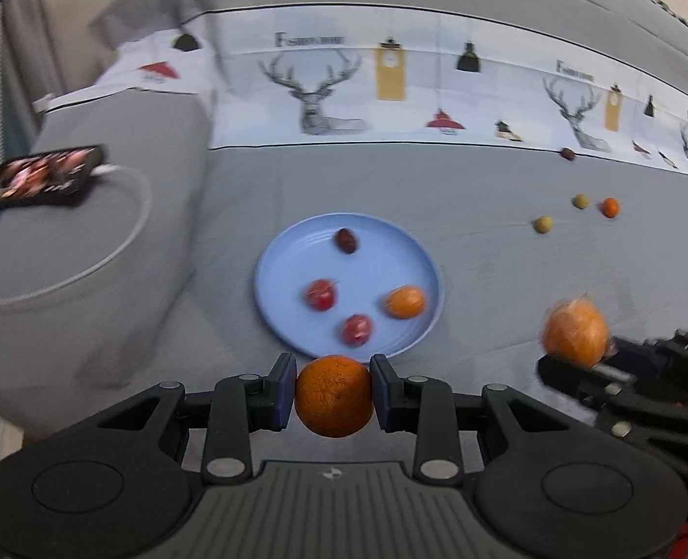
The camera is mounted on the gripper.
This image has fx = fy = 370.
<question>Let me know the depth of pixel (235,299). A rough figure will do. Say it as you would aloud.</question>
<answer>thirty-eight centimetres</answer>
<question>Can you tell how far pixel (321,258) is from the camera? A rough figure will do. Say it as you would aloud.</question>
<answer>forty-two centimetres</answer>
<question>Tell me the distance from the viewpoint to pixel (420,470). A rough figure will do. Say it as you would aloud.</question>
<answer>six centimetres</answer>
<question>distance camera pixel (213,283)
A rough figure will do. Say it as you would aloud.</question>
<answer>thirty-nine centimetres</answer>
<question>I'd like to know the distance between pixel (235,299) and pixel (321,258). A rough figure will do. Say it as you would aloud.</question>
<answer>eleven centimetres</answer>
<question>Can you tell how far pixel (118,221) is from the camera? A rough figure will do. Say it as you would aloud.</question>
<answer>twenty-six centimetres</answer>
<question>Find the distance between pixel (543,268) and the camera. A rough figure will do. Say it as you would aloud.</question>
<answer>forty-four centimetres</answer>
